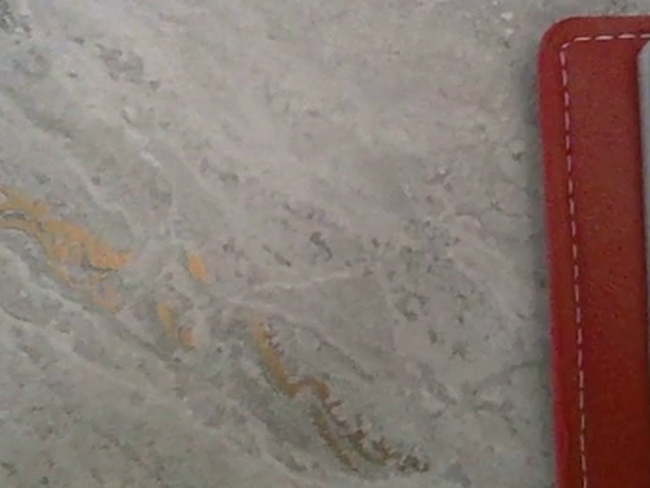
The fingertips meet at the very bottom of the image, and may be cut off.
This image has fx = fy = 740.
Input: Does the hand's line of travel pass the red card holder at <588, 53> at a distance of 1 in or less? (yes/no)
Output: no
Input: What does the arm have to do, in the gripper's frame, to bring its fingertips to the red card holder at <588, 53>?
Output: right: 1.3 in, up: 1.8 in, forward: 1.4 in
